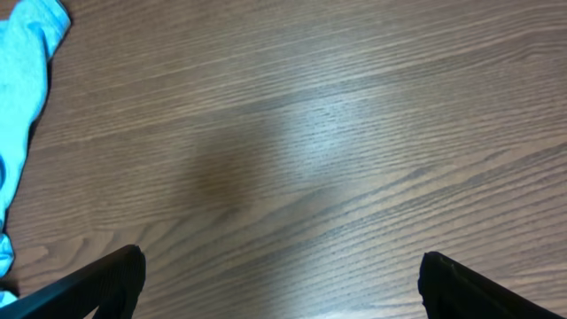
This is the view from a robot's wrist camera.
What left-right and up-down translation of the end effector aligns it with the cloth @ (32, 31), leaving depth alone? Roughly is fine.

22 cm to the left / 6 cm up

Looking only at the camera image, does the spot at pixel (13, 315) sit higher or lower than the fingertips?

Lower

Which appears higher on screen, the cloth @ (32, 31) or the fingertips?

The cloth @ (32, 31)

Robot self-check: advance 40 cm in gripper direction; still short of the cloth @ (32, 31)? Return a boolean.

False

